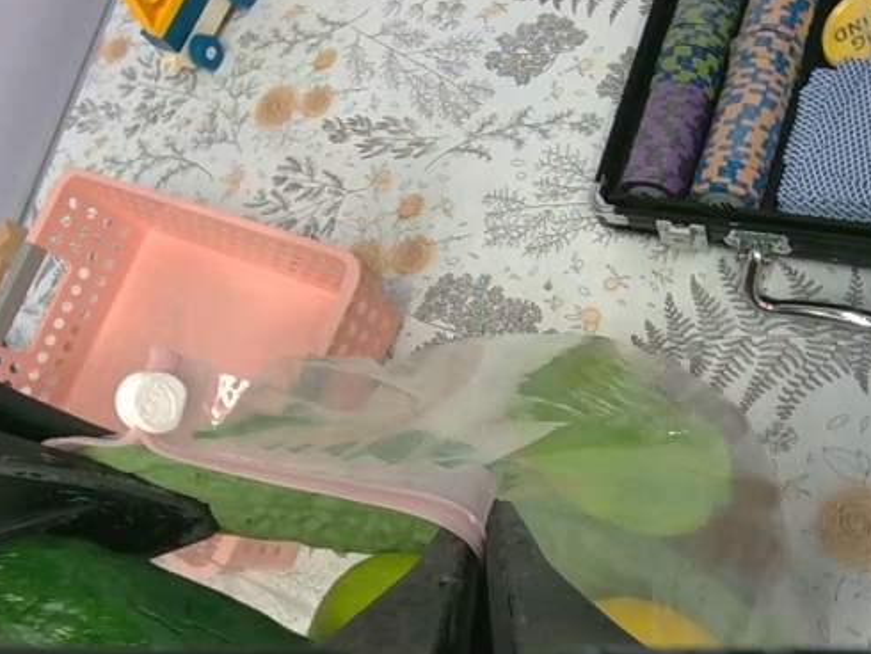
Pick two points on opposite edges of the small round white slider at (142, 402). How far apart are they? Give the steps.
Actual size ≈ 5.0 cm
Edge pixels: (116, 402), (185, 402)
Size in pixels = 185 − 116 = 69 px
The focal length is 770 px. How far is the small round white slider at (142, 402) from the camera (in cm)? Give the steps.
Depth = focal length × actual size ÷ size in pixels = 770 × 5.0 ÷ 69 = 55.8 cm
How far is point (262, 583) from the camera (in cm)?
52.1
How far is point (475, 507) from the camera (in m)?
0.137
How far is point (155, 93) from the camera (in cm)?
68.7
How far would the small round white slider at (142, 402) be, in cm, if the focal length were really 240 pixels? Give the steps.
Depth = focal length × actual size ÷ size in pixels = 240 × 5.0 ÷ 69 = 17.4 cm
